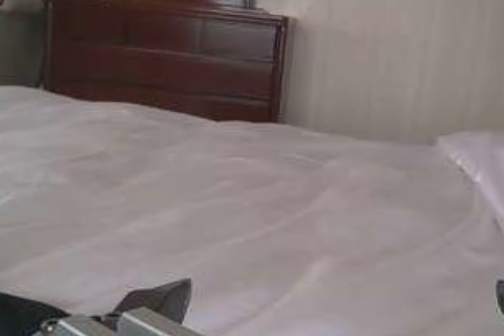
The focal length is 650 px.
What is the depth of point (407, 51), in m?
3.498
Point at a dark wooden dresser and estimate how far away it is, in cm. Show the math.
Pixel: (193, 58)
Opposite edges: (49, 40), (282, 71)
Span in the image = sqrt((282 - 49)^2 + (71 - 40)^2) = 235 px
True span ≈ 113.1 cm
Distance from the camera = focal length * true span / span in the image = 650 * 113.1 / 235 = 312.8 cm
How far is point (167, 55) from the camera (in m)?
3.067
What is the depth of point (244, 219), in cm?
81.4
